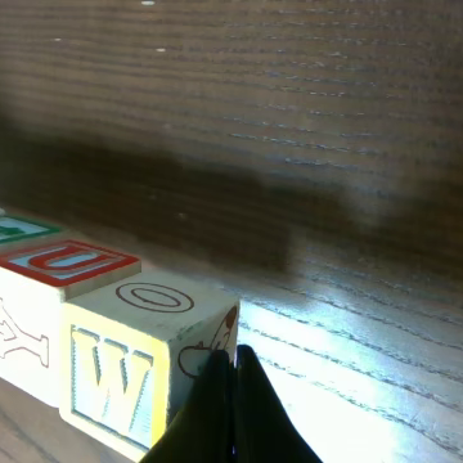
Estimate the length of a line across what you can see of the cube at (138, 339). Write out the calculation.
True size ≈ 4.3 cm
Edges: (67, 420), (191, 281)
Size in pixels = √((191 - 67)² + (420 - 281)²) = 186 px
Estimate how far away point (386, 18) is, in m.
0.114
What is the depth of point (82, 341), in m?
0.090
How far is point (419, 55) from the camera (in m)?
0.111
